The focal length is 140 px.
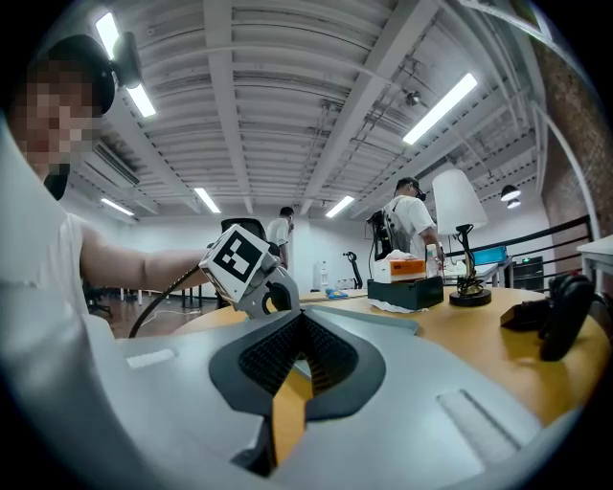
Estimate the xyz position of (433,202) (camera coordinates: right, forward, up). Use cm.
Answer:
(355.3, 312.2, 105.2)

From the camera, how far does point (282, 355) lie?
78mm

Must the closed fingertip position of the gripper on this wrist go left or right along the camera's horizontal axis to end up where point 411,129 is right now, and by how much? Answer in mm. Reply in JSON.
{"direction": "right", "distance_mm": 1305}

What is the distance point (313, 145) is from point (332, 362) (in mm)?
2820

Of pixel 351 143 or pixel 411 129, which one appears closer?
pixel 411 129

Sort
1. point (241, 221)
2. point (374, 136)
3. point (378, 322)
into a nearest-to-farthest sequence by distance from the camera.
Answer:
point (378, 322)
point (241, 221)
point (374, 136)

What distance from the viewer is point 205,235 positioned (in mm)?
3762

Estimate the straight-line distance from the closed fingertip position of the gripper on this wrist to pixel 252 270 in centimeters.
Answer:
10.1

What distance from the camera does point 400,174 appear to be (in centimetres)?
274.6

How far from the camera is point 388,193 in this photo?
3406mm

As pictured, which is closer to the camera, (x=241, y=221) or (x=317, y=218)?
(x=241, y=221)

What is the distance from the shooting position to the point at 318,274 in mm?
3869

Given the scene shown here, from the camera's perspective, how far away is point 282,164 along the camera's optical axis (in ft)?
8.94

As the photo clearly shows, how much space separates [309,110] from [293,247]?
10.894 ft

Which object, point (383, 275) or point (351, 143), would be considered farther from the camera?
point (351, 143)

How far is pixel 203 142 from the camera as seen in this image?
74.87 inches

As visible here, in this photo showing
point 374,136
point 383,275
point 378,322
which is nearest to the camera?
point 378,322

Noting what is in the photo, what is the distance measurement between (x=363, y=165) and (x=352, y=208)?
190.0 cm

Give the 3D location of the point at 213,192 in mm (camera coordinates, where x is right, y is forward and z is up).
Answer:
(-2462, 3462, 1303)

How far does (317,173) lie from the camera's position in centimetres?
272.1

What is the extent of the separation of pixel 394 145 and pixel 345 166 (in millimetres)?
1046

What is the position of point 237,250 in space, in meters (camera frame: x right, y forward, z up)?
(-0.085, 0.175, -0.012)

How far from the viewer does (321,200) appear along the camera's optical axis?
414.2cm

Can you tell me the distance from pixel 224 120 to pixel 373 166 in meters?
2.86

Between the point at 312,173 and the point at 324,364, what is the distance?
10.745ft

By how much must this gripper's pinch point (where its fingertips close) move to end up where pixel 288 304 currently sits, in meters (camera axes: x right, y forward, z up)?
(-0.018, 0.119, -0.052)

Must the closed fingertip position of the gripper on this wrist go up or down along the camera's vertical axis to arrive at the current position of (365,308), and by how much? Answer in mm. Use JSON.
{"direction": "down", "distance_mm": 167}
